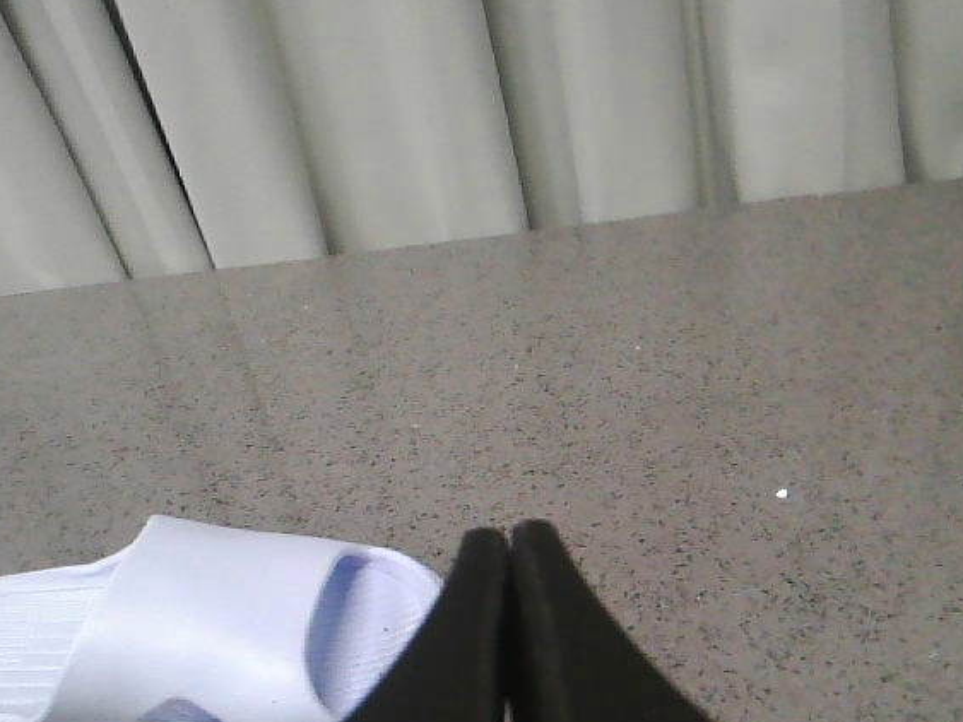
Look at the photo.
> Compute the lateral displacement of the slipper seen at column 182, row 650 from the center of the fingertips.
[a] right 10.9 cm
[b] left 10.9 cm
b
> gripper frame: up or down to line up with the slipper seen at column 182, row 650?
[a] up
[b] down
b
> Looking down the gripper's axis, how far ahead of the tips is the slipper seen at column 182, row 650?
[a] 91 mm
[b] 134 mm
b
